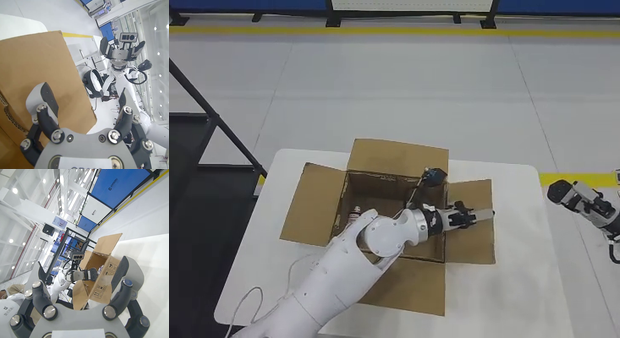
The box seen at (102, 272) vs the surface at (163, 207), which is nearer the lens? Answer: The box seen at (102, 272)
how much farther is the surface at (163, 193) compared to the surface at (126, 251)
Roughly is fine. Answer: 63cm
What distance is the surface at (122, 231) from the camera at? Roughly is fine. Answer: 192cm
